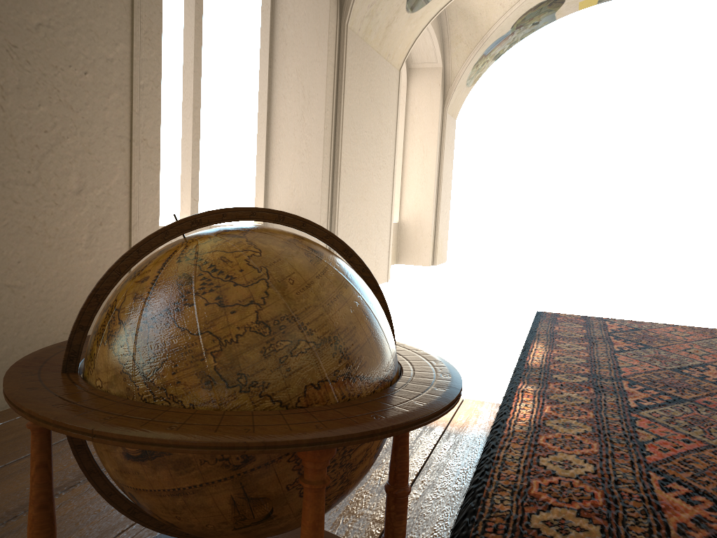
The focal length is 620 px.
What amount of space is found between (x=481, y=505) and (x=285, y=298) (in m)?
2.05

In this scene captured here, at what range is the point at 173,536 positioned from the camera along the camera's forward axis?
1.82 meters

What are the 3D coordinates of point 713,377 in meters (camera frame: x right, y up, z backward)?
(3.39, -0.92, -5.94)

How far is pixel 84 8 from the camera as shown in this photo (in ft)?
14.7

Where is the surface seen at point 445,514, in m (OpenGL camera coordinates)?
(0.42, -1.13, -3.02)

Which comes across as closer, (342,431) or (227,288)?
(342,431)

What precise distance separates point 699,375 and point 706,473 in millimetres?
2683

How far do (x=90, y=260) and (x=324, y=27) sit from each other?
225 inches

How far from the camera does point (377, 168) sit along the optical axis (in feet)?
37.5

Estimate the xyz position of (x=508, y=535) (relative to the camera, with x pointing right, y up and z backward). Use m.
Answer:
(0.68, -1.15, -2.80)

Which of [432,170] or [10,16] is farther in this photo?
[432,170]

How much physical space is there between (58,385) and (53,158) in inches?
131

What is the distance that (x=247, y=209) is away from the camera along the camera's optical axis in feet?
5.89

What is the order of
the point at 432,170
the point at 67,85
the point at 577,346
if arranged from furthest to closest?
the point at 432,170 > the point at 577,346 > the point at 67,85

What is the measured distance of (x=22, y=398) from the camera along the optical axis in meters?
1.42

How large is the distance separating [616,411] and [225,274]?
405 centimetres

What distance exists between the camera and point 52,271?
4417 mm

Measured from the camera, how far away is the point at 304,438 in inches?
50.3

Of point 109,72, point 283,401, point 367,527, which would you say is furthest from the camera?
point 109,72

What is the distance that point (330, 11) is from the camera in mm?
8963

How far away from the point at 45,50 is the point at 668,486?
4.74m

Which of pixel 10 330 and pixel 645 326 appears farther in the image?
pixel 645 326

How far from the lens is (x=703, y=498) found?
329 cm
